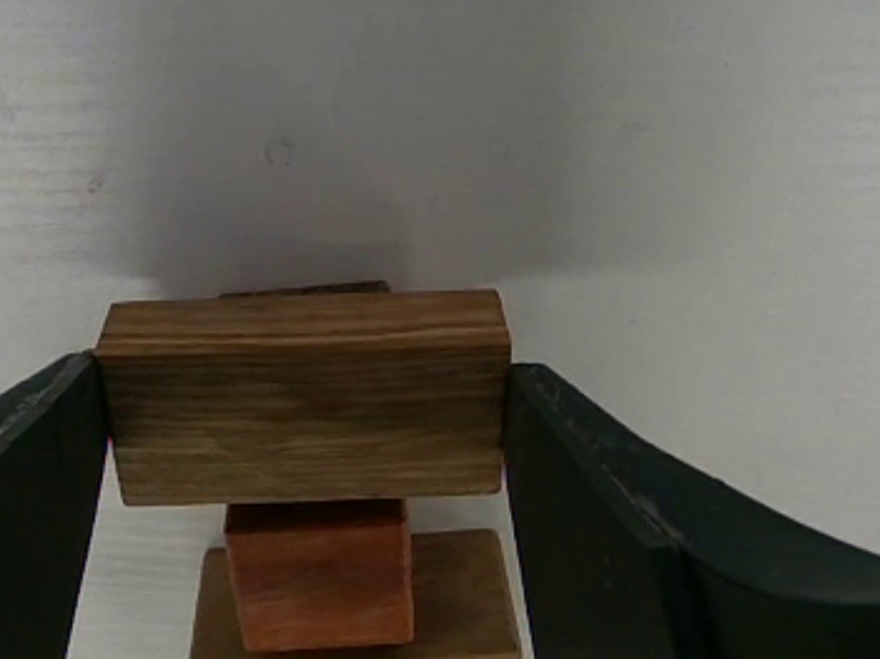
Query: In a coordinate system for this image where y increases upward, would the wider tan block at (249, 397) get a lower y value than the small reddish-brown block at (317, 567)?
Result: no
Query: If the wider tan block at (249, 397) were pushed sideways toward the image's nearest edge, would it go left or right?
Result: left
